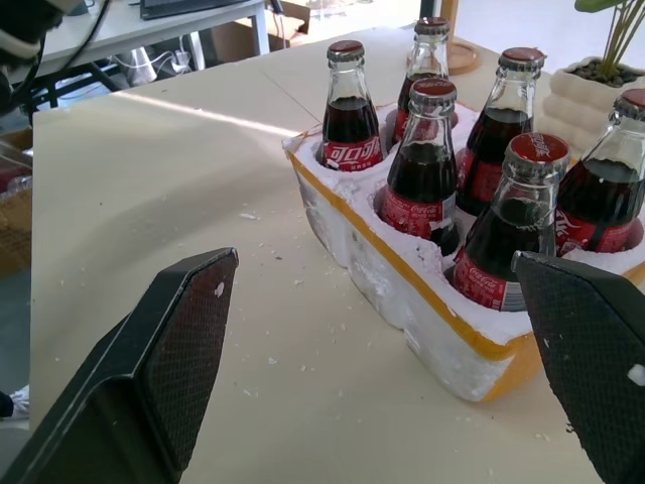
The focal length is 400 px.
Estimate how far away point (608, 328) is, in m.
0.066
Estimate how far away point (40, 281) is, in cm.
40.0
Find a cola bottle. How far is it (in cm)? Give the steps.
Location: (518, 222)
Endpoints: (488, 206), (555, 237)
Apparent span = sqrt((555 - 488)**2 + (237 - 206)**2) = 74 px
Physical span ~ 3.9 cm
Distance = focal length * physical span / apparent span = 400 * 3.9 / 74 = 21.1 cm
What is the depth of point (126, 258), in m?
0.411
